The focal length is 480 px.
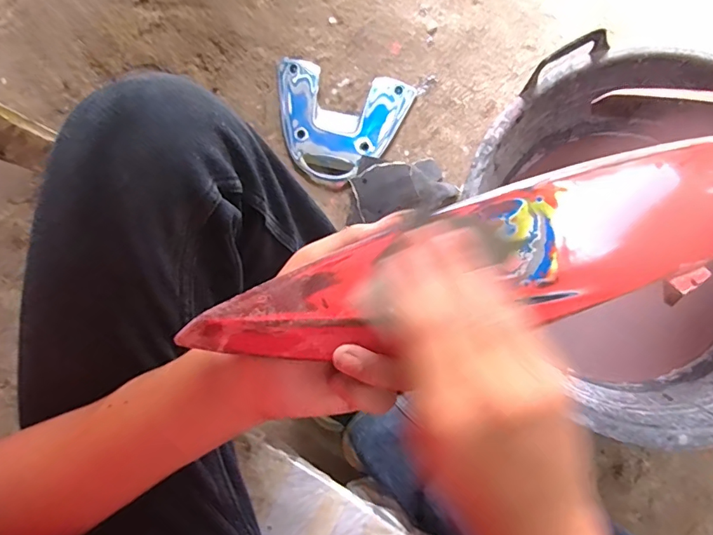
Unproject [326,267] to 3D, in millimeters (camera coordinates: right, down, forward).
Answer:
(-16, 0, 257)

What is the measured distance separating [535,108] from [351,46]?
355 mm

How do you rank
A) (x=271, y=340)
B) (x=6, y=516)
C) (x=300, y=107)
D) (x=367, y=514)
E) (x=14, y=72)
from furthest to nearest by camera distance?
1. (x=14, y=72)
2. (x=300, y=107)
3. (x=367, y=514)
4. (x=6, y=516)
5. (x=271, y=340)

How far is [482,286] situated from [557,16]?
73.3cm

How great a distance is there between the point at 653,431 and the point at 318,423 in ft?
1.406

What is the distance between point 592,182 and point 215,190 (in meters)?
0.231

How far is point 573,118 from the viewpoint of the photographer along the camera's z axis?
0.596 m

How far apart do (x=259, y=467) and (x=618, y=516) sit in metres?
0.498

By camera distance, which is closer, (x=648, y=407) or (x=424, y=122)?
(x=648, y=407)

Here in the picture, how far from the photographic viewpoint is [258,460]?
537mm

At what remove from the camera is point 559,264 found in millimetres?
270

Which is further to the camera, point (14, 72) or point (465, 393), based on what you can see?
point (14, 72)

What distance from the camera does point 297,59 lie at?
76.9 centimetres

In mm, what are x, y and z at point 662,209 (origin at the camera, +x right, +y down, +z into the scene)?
(204, -38, 303)

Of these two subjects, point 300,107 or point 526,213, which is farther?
point 300,107

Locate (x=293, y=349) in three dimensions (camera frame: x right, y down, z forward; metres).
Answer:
(-0.033, 0.044, 0.259)

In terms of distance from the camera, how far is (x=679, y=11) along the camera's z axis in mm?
764

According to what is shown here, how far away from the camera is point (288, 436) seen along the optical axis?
0.681 m

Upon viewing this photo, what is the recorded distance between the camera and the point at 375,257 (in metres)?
0.256

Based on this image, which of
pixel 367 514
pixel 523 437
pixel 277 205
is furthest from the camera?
pixel 367 514

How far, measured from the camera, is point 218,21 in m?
0.808

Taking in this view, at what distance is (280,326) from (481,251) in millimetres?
115

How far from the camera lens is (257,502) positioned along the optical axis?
0.533 metres
